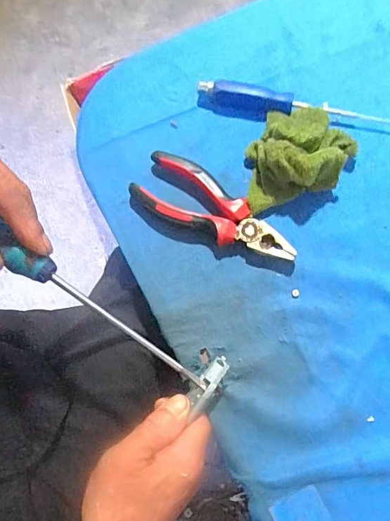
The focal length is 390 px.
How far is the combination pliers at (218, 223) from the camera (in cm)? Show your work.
Opposite edges: (132, 184), (289, 262)
Actual span across the view ≈ 15.6 cm
Apparent span = √((289 - 132)² + (262 - 184)²) = 175 px
Depth = focal length × actual span / apparent span = 390 × 15.6 / 175 = 34.8 cm
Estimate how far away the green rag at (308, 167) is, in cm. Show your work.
Opposite edges: (244, 158), (355, 158)
Actual span across the view ≈ 10.0 cm
Apparent span = 355 - 244 = 111 px
Depth = focal length × actual span / apparent span = 390 × 10.0 / 111 = 35.1 cm
